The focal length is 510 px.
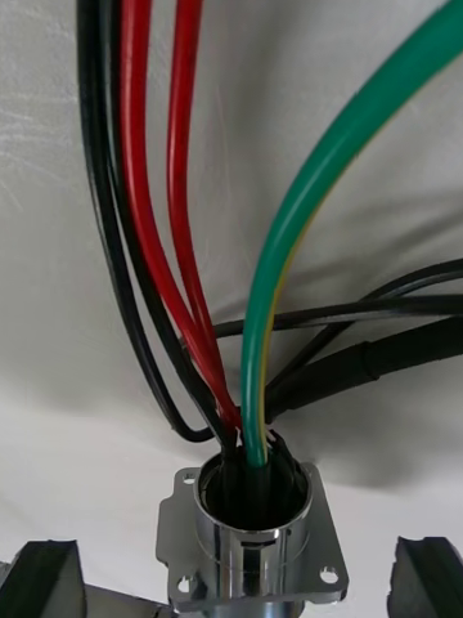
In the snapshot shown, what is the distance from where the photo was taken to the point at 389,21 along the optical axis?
0.143 feet

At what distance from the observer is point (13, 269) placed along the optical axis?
0.267ft

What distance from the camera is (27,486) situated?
16.6 cm

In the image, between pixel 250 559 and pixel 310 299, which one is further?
pixel 250 559

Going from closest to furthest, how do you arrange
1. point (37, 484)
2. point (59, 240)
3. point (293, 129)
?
1. point (293, 129)
2. point (59, 240)
3. point (37, 484)

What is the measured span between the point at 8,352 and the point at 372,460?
7.4 cm

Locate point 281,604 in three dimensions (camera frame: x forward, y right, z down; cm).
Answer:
(9.1, 0.9, 5.5)

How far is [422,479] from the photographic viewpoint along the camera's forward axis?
0.092 metres

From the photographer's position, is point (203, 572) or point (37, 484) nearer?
point (203, 572)

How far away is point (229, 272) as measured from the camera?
0.069 meters

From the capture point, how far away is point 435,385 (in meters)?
0.073

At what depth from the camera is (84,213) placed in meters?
0.069

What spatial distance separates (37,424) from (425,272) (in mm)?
102

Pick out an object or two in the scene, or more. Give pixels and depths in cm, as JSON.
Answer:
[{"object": "round metal socket", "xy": [251, 547], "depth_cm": 8.7}]

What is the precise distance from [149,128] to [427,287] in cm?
3.8

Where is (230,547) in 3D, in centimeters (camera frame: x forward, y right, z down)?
(8.8, 0.0, 4.3)

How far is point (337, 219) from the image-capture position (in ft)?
0.191

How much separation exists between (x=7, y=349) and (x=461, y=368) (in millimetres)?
82
